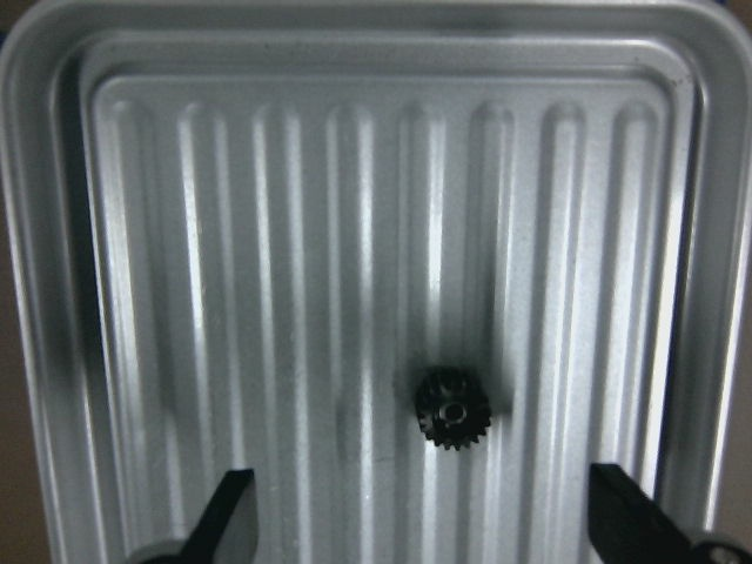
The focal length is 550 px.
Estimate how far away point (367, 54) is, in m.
0.149
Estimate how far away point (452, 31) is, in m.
0.147
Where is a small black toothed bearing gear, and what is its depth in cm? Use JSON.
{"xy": [452, 410], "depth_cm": 15.8}
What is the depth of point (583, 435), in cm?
17.1
